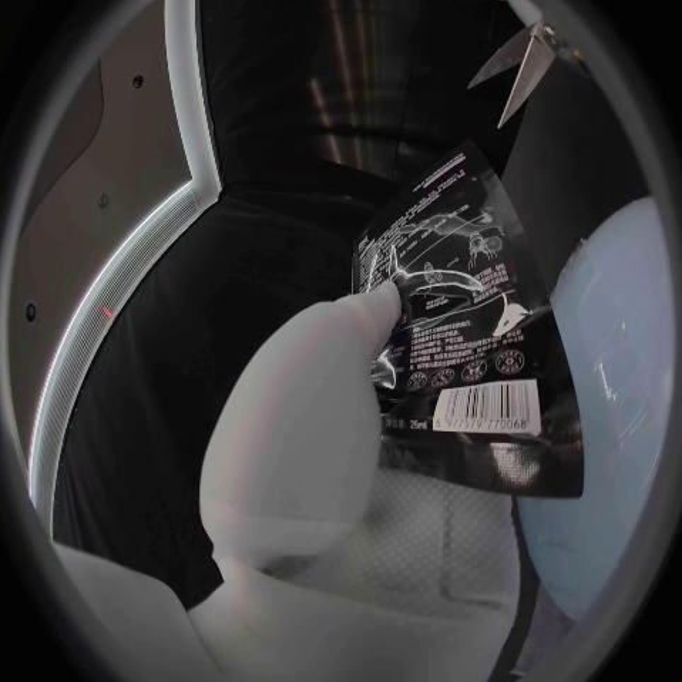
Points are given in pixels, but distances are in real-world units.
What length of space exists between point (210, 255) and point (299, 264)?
524 millimetres

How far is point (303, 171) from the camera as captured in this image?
3.090ft

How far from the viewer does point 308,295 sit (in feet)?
2.541

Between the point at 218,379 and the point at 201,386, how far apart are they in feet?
0.237

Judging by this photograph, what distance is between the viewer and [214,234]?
954mm

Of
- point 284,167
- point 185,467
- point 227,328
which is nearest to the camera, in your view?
point 185,467

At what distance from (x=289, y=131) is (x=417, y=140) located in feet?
2.130

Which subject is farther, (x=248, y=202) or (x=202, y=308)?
(x=248, y=202)

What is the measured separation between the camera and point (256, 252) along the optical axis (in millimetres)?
885

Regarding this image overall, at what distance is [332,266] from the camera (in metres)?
0.854

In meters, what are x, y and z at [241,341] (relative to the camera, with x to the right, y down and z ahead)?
(-0.371, 0.000, 0.669)

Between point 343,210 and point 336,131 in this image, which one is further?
point 343,210

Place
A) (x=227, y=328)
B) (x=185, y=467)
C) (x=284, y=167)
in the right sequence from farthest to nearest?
(x=284, y=167), (x=227, y=328), (x=185, y=467)

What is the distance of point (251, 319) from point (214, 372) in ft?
0.706

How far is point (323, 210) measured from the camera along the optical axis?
1.026 meters

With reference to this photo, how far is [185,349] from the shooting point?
2.086ft

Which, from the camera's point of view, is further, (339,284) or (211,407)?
(339,284)

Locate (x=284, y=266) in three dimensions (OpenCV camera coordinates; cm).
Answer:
(-26.1, -27.2, 84.4)

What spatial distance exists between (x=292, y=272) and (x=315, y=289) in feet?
0.449

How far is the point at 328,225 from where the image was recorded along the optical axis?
0.997 meters

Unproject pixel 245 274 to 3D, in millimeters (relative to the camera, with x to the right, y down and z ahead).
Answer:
(-442, -248, 819)

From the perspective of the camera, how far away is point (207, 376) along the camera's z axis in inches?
23.58

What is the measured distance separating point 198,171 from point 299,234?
81.7 centimetres
